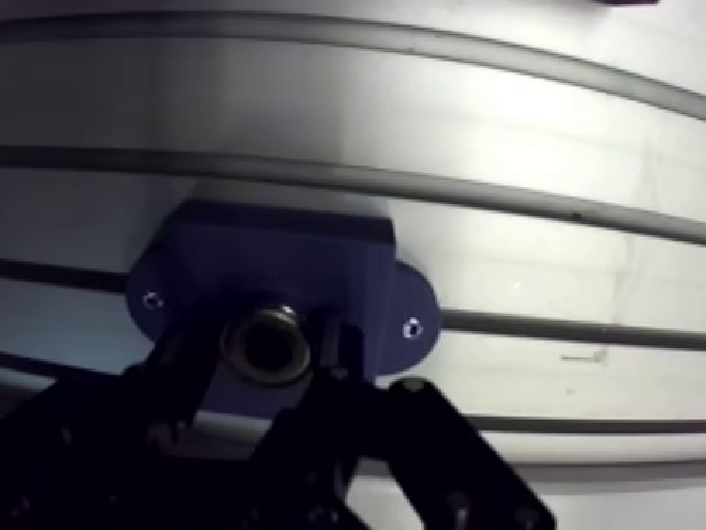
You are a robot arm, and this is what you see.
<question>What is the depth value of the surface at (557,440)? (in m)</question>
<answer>0.230 m</answer>
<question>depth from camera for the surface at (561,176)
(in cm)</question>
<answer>18.1 cm</answer>
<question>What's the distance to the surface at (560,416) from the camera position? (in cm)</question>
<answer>22.3 cm</answer>
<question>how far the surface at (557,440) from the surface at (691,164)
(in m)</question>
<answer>0.137 m</answer>
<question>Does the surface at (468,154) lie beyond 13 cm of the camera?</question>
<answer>yes</answer>
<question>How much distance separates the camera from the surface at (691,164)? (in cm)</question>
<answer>17.7 cm</answer>
